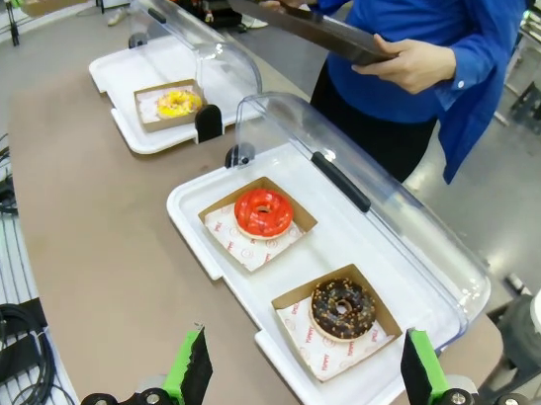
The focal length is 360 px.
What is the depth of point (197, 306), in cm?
48.6
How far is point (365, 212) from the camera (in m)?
0.377
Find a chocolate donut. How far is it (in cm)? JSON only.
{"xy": [335, 293], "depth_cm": 49.5}
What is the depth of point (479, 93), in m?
0.606
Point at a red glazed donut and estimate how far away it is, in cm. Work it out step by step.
Location: (263, 211)
Edge pixels: (234, 214), (292, 214)
Size in pixels = 292 − 234 = 58 px
Real size ≈ 8.9 cm
Distance = focal length × real size / size in pixels = 360 × 8.9 / 58 = 55.2 cm
